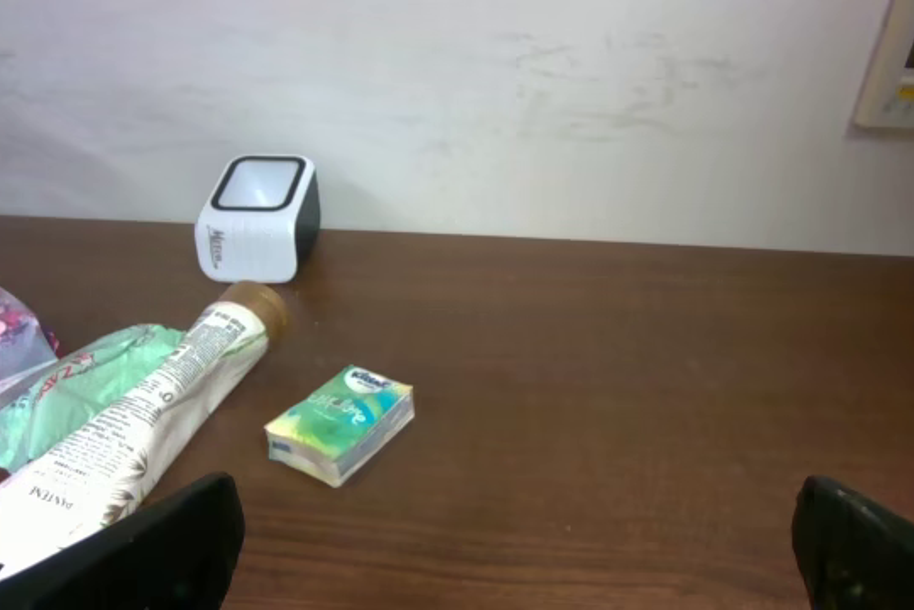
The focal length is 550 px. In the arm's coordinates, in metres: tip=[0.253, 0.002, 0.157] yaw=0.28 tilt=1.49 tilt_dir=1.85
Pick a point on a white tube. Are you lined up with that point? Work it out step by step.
White tube: pixel (85, 483)
Spot straight below the gripper: below the picture
Offset right in the picture ≈ -0.206 m
Offset up in the picture ≈ 0.121 m
Picture right, in the arm's axes = (cos(yaw), sin(yaw)) = (cos(0.28), sin(0.28)) = (0.961, 0.276)
Picture up, in the arm's axes = (-sin(yaw), cos(yaw)) = (-0.276, 0.961)
Move = offset right × picture right + offset up × picture up = -0.206 × (0.961, 0.276) + 0.121 × (-0.276, 0.961) = (-0.231, 0.059) m
Target = tip + move = (0.253, 0.002) + (-0.231, 0.059) = (0.022, 0.061) m
Distance to move = √((-0.231)² + 0.059²) = 0.238 m
Lined up (within 0.02 m)? 0.238 ≥ 0.02, so no
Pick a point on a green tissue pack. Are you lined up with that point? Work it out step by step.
Green tissue pack: pixel (341, 424)
Spot straight below the gripper: below the picture
Offset right in the picture ≈ -0.095 m
Offset up in the picture ≈ 0.173 m
Picture right, in the arm's axes = (cos(yaw), sin(yaw)) = (cos(0.28), sin(0.28)) = (0.961, 0.276)
Picture up, in the arm's axes = (-sin(yaw), cos(yaw)) = (-0.276, 0.961)
Move = offset right × picture right + offset up × picture up = -0.095 × (0.961, 0.276) + 0.173 × (-0.276, 0.961) = (-0.139, 0.140) m
Target = tip + move = (0.253, 0.002) + (-0.139, 0.140) = (0.114, 0.142) m
Distance to move = √((-0.139)² + 0.140²) = 0.197 m
Lined up (within 0.02 m)? 0.197 ≥ 0.02, so no
